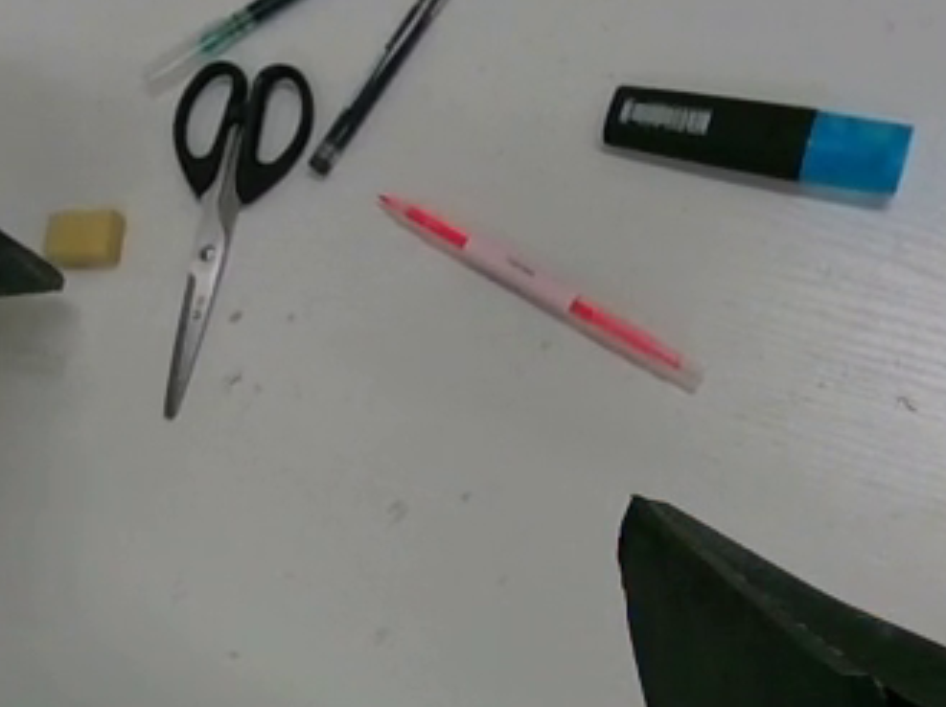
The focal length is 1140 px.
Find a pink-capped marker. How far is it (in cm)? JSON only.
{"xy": [464, 245], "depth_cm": 43.7}
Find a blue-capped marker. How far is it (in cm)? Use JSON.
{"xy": [818, 148], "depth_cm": 39.1}
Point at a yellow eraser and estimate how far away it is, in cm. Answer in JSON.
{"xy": [81, 234], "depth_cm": 49.4}
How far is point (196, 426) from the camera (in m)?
0.465
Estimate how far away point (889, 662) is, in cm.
9.0
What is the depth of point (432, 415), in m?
0.432
